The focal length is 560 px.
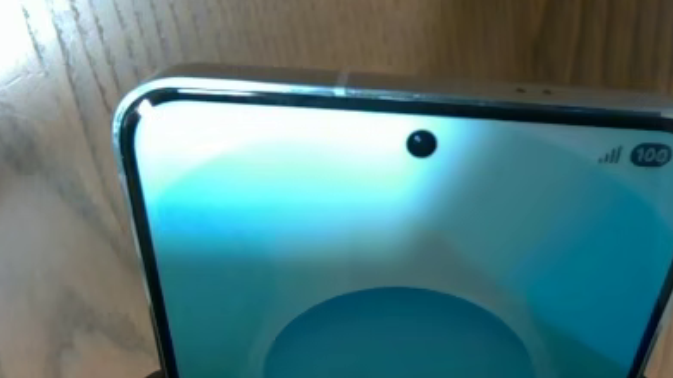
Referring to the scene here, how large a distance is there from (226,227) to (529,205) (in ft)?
0.13

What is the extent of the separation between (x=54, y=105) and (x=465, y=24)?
156 mm

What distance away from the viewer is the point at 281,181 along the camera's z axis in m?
0.07

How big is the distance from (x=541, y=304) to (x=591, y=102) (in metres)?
0.03

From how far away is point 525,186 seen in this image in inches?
2.60

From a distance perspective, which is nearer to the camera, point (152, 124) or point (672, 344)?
point (152, 124)

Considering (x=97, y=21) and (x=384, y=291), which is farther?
(x=97, y=21)

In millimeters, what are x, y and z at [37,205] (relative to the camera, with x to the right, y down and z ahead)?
(-116, 7, 230)

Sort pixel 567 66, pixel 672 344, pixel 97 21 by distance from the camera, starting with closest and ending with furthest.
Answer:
1. pixel 97 21
2. pixel 567 66
3. pixel 672 344

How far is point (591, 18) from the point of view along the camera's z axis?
218 millimetres

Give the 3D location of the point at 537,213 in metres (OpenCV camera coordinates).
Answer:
(0.025, 0.003, 0.068)

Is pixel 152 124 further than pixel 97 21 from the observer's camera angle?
No

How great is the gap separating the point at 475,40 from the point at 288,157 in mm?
170

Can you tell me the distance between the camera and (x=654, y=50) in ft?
0.74

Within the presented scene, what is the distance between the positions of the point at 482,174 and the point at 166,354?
54 millimetres

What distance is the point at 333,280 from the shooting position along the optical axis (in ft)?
0.25

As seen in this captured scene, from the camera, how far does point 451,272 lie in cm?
7.3

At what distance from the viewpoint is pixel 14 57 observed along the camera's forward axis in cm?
20.6

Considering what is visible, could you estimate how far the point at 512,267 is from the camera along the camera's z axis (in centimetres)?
7.2

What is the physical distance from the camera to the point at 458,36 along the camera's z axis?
8.52 inches

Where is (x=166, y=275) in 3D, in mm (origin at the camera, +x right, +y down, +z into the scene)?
(-23, 12, 78)

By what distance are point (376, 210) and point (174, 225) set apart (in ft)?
0.09

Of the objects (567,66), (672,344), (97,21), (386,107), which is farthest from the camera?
(672,344)
